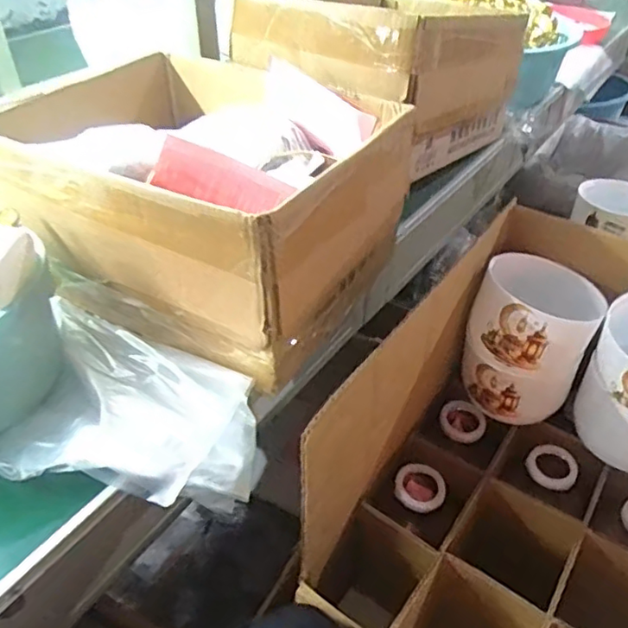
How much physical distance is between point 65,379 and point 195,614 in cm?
41.5

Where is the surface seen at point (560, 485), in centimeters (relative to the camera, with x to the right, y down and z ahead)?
(27.5, 19.0, 66.9)

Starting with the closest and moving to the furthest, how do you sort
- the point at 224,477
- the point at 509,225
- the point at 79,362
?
1. the point at 224,477
2. the point at 79,362
3. the point at 509,225

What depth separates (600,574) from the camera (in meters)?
0.610

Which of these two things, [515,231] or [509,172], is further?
[509,172]

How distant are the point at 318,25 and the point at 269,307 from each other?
0.389 m

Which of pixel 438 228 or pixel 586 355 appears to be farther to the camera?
pixel 438 228

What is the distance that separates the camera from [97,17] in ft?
2.739

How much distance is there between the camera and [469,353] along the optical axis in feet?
2.294

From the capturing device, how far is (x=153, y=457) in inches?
18.94

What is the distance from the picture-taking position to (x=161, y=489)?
0.481m

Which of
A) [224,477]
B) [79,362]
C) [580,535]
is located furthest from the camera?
[580,535]

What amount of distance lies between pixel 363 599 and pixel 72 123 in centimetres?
64.5

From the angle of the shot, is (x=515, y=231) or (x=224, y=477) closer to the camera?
(x=224, y=477)

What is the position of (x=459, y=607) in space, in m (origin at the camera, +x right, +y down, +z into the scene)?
(0.170, 0.342, 0.710)

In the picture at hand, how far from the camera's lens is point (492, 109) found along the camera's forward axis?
3.022 ft

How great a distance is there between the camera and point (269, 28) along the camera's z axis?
72.4 cm

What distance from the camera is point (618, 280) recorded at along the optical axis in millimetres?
670

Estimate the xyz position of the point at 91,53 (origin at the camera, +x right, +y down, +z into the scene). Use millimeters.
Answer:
(-320, -376, 866)

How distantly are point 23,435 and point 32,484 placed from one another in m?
0.045

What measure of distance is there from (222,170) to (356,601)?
1.746ft

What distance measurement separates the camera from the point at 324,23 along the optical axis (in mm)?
695

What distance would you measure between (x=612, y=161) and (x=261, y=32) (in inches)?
42.40
